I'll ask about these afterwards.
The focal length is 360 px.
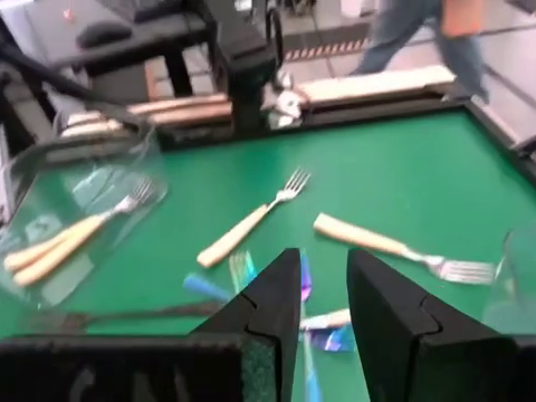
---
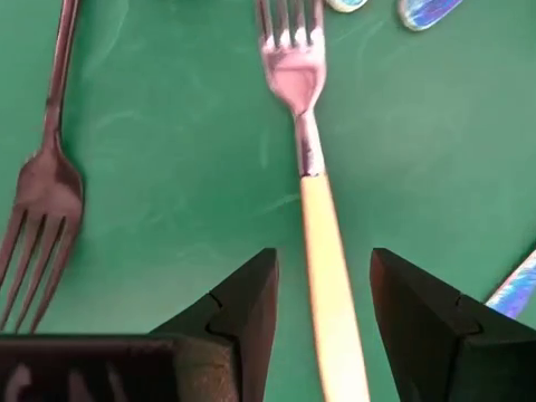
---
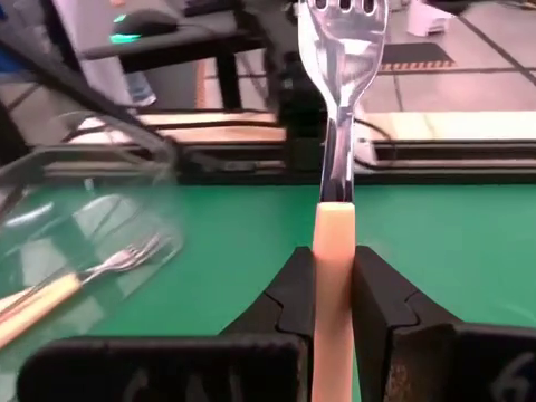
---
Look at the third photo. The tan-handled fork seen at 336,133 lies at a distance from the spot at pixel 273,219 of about 31.6 centimeters.
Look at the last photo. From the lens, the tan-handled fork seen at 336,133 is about 10.3 centimeters away.
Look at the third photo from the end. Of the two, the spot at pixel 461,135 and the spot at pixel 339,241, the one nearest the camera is the spot at pixel 339,241.
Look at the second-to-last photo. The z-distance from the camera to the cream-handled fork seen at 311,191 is 15.0 centimeters.
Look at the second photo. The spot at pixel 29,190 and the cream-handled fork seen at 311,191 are 11.2 centimeters apart.
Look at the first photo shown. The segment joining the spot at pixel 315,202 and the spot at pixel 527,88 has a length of 258.7 centimeters.
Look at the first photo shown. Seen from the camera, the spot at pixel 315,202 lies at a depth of 49.3 centimeters.
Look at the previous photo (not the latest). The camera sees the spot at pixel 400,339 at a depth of 8.0 centimeters.
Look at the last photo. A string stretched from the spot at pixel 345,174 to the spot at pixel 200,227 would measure 33.1 centimeters.
